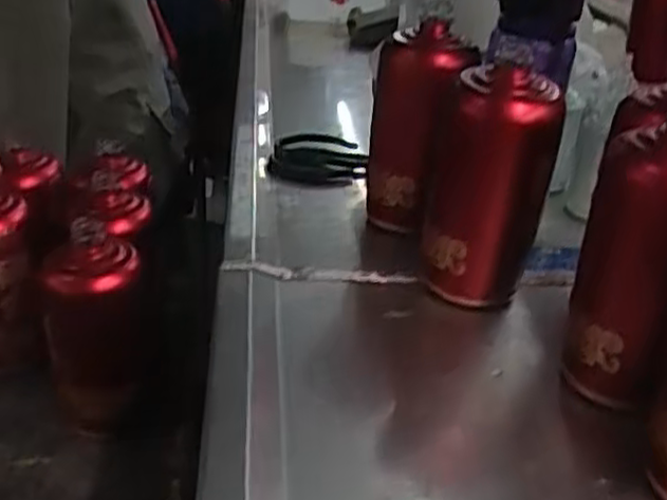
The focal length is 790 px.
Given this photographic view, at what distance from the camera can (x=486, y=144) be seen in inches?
21.24

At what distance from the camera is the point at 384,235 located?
0.719 meters

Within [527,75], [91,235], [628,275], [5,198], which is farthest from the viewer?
[5,198]

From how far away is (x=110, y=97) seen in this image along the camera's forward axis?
3.503 feet

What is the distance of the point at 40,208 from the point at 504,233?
47.8cm

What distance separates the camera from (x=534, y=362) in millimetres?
536

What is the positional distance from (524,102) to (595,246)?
11.6 centimetres

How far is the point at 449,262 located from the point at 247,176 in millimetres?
255

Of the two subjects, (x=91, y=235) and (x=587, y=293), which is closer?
(x=587, y=293)

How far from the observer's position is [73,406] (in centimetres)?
68.0

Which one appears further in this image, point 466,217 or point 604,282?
point 466,217

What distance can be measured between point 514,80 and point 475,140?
0.047 m

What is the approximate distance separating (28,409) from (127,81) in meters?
0.547

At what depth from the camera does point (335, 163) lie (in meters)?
0.853

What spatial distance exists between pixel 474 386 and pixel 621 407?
3.59 inches

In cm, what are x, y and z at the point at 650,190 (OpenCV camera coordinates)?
(17.9, -3.3, 44.4)

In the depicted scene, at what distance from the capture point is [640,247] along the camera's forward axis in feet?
1.493

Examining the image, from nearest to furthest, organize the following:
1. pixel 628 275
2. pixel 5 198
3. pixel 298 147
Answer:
pixel 628 275
pixel 5 198
pixel 298 147

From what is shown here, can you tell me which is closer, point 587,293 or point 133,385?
point 587,293

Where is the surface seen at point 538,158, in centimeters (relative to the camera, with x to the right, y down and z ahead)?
(14.4, -6.4, 55.2)

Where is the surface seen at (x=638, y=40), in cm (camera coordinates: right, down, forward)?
(46.2, -31.7, 119.0)

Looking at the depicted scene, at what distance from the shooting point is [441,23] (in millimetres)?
642

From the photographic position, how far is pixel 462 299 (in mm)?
587
